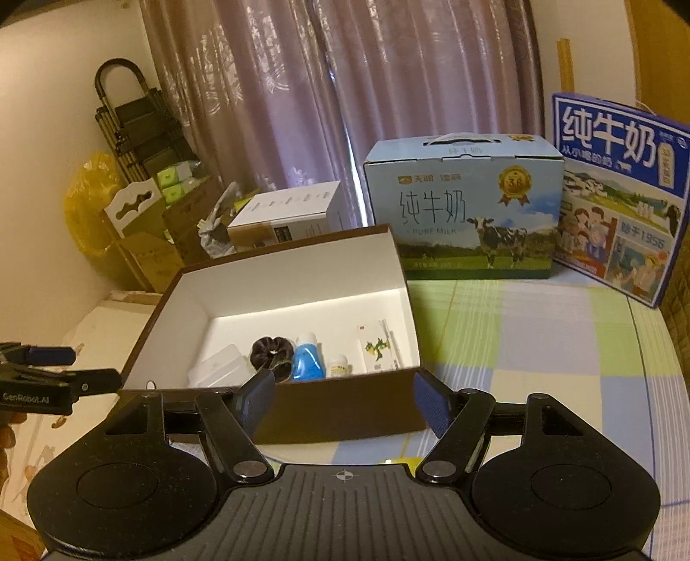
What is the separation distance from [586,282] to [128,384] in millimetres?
670

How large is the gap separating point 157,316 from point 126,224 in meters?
1.093

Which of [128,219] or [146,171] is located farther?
[146,171]

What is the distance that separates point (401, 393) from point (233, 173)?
172.1cm

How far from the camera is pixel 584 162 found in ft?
1.081

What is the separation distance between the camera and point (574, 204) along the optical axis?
0.380 m

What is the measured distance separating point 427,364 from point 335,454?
156mm

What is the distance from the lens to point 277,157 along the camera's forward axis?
4.997 feet

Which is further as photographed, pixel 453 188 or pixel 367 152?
pixel 367 152

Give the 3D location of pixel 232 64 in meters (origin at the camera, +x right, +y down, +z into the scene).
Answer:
(-0.543, -1.135, 1.188)

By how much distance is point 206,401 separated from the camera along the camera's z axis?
0.279 ft

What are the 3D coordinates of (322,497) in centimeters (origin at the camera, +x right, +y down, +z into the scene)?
(-0.4, 3.6, 5.0)

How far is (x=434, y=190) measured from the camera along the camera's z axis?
1.315 feet

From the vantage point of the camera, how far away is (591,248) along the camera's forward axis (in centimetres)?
39.0

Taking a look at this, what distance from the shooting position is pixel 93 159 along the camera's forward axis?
1106 mm

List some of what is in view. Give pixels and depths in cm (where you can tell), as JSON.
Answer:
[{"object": "long white carton", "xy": [380, 348], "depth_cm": 38.6}, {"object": "clear plastic tray", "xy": [220, 367]}, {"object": "dark scrunchie", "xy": [270, 352], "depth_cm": 40.5}, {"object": "blue tube", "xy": [307, 363], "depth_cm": 40.0}, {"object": "small white bottle", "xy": [339, 366], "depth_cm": 38.1}]

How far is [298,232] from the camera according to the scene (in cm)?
49.7

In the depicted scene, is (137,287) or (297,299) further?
(137,287)
